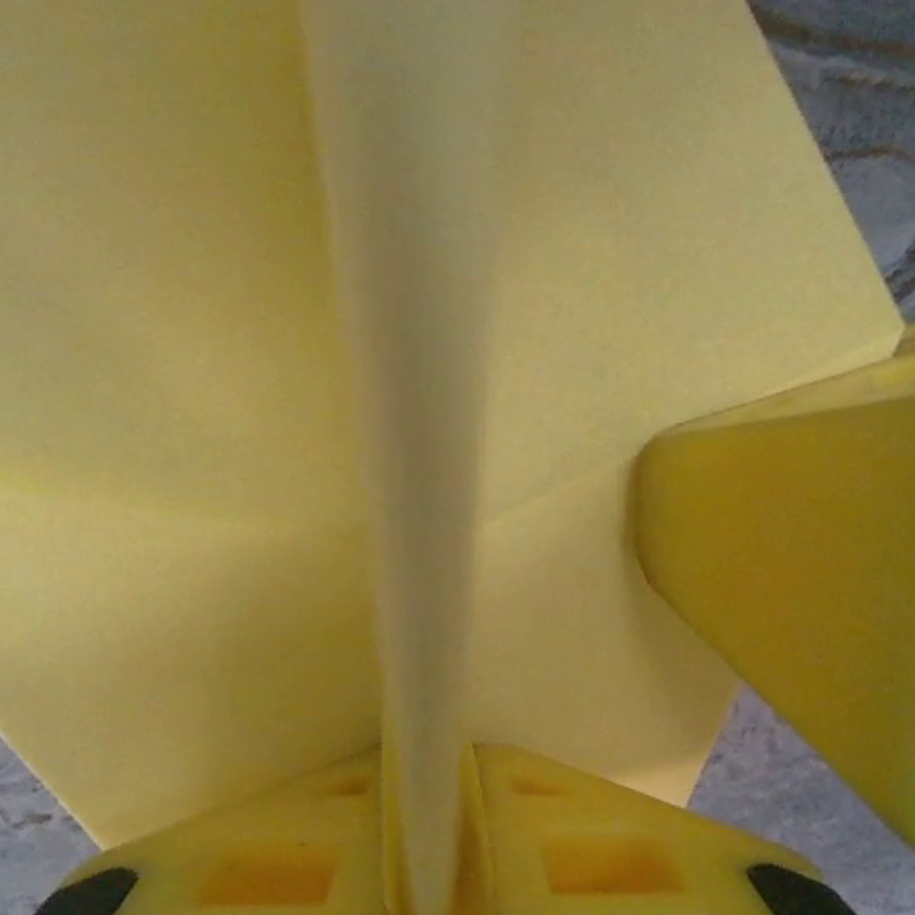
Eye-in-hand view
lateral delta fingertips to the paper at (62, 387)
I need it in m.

Should be 0.035 m to the left.

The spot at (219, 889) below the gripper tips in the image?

Yes.

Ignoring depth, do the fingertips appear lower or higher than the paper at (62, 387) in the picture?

The fingertips are lower in the picture.

